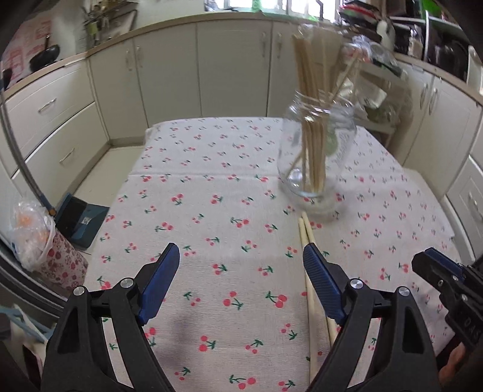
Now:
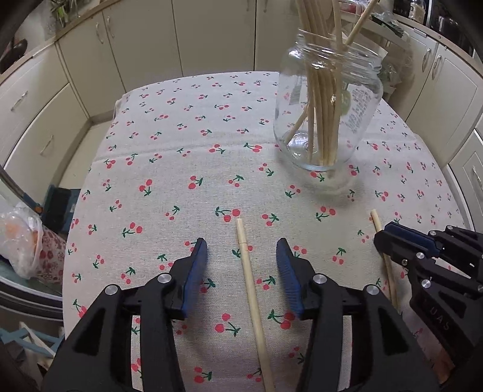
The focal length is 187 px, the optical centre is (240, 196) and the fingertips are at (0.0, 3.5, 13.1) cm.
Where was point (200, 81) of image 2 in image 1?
[221, 123]
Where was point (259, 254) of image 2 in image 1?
[260, 250]
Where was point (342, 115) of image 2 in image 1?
[331, 154]
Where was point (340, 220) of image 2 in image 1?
[325, 232]
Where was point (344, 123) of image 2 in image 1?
[334, 160]
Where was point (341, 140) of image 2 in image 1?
[330, 174]
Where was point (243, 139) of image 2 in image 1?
[254, 172]
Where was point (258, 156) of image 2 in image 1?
[265, 185]
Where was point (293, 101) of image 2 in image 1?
[294, 143]
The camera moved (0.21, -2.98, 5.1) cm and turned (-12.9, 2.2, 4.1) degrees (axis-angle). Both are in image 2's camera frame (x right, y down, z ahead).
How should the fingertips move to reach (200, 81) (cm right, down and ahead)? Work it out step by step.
Same point in image 1: (221, 123)
Lens distortion: too large to triangulate
Estimated depth ≈ 26.2 cm
Right of the camera ≈ -6.6 cm
Down from the camera ≈ -19.0 cm
From the fingertips = (right, down, depth) - fingertips = (-6.6, -19.0, 26.2) - (0.0, 3.5, 13.1) = (-6.6, -22.5, 13.1) cm
Would the fingertips close on that exact spot? no
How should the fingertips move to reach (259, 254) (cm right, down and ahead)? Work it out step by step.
Same point in image 1: (260, 250)
Lens distortion: small
Without the rotation = (260, 250) rotated by (12.9, -2.2, -4.1) degrees = (254, 205)
Shift in y = 205 - 254 = -49 px
Pixels from centre = 205 - 196 = 9 px
Depth = (focal length · move down - pixels from centre · move ahead) / shift = (187 · (-2.98) - 9 · 5.1) / (-49) = (-557.26 - 45.9) / (-49) = -603.16 / (-49) = 12.3 cm
Right of the camera ≈ 1.3 cm
Down from the camera ≈ 4.0 cm
From the fingertips = (right, down, depth) - fingertips = (1.3, 4.0, 12.3) - (0.0, 3.5, 13.1) = (1.3, 0.5, -0.8) cm
Would the fingertips close on that exact spot? yes
